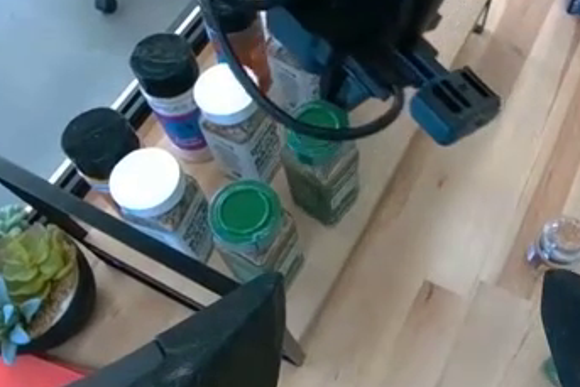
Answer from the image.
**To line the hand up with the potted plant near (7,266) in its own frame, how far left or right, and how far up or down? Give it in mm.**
266 mm left, 123 mm down

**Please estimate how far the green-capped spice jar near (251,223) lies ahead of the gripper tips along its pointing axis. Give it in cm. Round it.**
21 cm

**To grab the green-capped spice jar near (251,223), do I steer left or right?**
left

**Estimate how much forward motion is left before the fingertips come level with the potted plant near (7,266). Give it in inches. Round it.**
10 in

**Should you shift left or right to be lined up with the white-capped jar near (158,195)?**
left

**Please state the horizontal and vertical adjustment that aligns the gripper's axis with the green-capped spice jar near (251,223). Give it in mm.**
76 mm left, 70 mm down

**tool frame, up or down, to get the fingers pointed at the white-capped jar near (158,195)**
down

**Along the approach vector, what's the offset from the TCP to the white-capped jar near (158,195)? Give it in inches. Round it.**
9 in

